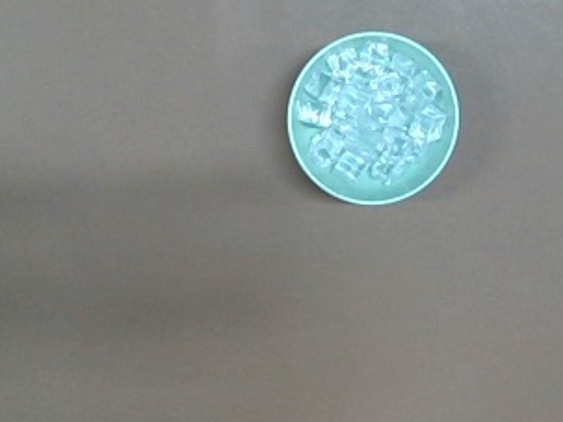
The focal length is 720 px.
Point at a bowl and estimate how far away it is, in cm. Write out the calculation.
Position in the image: (372, 110)
Edges: (373, 32), (373, 203)
Span in pixels = 203 - 32 = 171 px
True span ≈ 13.6 cm
Distance from the camera = focal length × true span / span in pixels = 720 × 13.6 / 171 = 57.3 cm
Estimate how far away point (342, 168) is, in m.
0.594
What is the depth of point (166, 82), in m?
0.607
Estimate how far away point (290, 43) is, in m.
0.600
